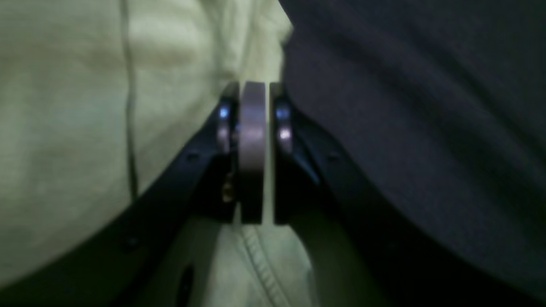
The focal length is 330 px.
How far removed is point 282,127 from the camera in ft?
0.292

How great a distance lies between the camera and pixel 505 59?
18.3 cm

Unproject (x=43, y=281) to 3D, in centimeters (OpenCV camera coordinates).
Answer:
(-3.5, 1.9, 4.9)

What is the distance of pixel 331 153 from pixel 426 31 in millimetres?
132

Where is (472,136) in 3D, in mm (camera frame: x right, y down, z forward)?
(109, -10, 183)

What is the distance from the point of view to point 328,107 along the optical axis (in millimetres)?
167

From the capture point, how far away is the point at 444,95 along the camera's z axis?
0.178m

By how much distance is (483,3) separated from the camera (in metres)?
0.178

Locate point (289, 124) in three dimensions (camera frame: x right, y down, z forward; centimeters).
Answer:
(0.5, -0.8, 8.9)

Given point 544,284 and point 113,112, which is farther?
point 544,284

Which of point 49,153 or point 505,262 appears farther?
point 505,262

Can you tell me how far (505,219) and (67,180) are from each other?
0.743 feet

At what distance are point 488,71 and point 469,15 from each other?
0.033m

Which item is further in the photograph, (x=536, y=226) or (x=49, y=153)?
(x=536, y=226)

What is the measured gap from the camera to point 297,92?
0.164 meters

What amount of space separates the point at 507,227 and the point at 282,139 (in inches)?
6.80

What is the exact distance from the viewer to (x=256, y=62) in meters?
0.153

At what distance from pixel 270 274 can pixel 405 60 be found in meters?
0.127

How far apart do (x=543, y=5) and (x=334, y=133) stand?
0.145m

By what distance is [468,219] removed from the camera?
186 mm

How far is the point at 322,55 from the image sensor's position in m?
0.164
